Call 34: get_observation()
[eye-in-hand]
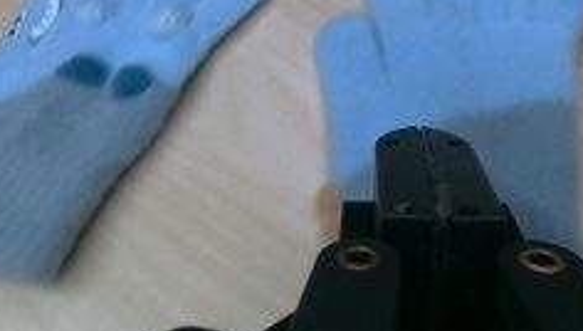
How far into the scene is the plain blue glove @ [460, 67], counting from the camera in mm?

Roughly 157 mm.

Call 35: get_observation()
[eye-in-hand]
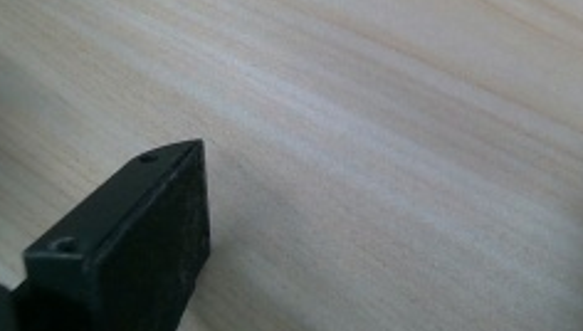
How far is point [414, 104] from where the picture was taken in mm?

It's roughly 115 mm from the lens.

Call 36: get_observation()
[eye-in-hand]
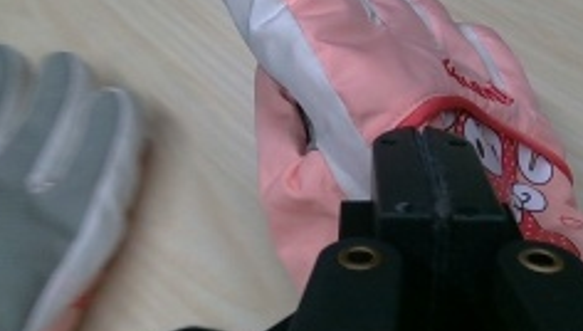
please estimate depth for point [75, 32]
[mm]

Close to 292 mm.

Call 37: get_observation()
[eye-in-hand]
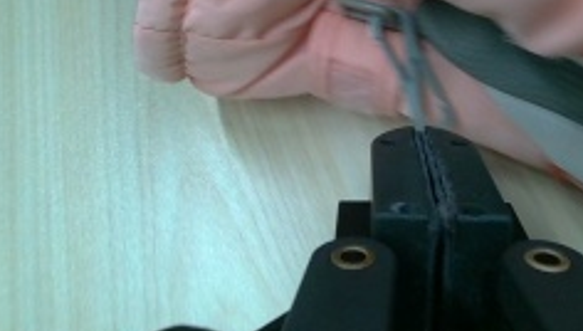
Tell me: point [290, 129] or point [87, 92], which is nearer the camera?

Closer: point [290, 129]

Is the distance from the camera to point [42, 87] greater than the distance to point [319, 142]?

yes

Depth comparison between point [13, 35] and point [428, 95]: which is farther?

Point [13, 35] is deeper.

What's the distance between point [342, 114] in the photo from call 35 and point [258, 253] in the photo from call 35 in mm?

approx 34 mm

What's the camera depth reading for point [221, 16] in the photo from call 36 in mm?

Its depth is about 284 mm.

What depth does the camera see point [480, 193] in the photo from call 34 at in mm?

Its depth is about 79 mm.

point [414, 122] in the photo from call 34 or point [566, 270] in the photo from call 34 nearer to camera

That would be point [566, 270] in the photo from call 34.

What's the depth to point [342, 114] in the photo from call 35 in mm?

It's about 116 mm away.

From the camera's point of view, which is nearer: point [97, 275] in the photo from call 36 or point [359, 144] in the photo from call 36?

Point [359, 144] in the photo from call 36 is the nearer one.

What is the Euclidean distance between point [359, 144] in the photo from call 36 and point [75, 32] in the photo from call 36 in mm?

Around 220 mm, point to point.

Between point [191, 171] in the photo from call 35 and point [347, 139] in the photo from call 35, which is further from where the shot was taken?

Point [347, 139] in the photo from call 35 sits farther back.

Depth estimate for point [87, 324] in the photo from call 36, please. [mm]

Around 219 mm.

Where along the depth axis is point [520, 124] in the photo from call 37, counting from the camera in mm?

The depth is 108 mm.

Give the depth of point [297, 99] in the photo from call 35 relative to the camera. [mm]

Approximately 119 mm.

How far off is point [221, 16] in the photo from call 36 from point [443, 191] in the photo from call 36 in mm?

It comes to 226 mm.

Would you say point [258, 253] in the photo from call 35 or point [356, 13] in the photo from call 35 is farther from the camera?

Point [356, 13] in the photo from call 35 is deeper.

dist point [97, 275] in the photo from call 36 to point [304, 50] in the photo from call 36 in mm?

Just about 138 mm.

